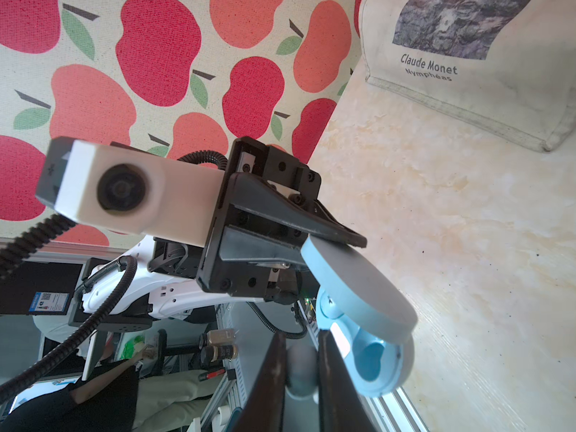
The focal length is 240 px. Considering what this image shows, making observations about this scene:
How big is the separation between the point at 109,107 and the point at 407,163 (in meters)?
0.589

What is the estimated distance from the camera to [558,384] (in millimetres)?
233

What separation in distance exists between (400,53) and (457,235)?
0.912ft

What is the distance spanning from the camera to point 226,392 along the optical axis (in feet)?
2.698

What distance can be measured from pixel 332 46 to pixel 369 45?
18.7cm

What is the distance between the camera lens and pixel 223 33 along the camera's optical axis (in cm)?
50.0

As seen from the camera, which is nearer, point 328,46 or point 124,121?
point 124,121

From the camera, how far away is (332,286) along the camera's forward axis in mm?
88

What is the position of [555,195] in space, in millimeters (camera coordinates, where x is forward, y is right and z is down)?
(252, 298, -21)

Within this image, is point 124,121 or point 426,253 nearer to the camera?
point 426,253

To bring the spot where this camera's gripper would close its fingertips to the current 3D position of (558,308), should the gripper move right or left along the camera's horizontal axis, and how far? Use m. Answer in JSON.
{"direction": "right", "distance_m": 0.276}

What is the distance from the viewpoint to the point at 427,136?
0.388 metres

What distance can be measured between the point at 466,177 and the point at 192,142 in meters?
0.565

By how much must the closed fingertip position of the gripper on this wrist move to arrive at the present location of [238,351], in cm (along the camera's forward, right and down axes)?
(71.0, -16.3, 36.1)

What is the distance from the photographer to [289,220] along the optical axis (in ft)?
0.379

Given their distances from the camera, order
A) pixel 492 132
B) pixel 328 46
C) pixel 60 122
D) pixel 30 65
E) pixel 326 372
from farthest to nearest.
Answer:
pixel 328 46 → pixel 60 122 → pixel 30 65 → pixel 492 132 → pixel 326 372

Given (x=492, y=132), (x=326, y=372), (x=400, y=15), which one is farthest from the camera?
(x=400, y=15)

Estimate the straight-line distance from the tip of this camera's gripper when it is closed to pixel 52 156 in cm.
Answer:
11.8

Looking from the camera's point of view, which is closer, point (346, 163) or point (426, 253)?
point (426, 253)

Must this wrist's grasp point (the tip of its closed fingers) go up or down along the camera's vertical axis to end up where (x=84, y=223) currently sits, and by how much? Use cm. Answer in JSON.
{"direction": "up", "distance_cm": 4.5}

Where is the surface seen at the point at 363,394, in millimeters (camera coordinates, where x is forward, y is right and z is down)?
(103, 32, 70)

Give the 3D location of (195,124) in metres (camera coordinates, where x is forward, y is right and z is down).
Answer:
(0.575, -0.216, -0.201)

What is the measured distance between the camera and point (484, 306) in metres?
0.291

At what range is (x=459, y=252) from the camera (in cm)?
32.2

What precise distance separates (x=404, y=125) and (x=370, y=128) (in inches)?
3.04

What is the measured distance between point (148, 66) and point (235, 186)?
1.660 ft

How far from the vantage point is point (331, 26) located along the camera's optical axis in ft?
1.854
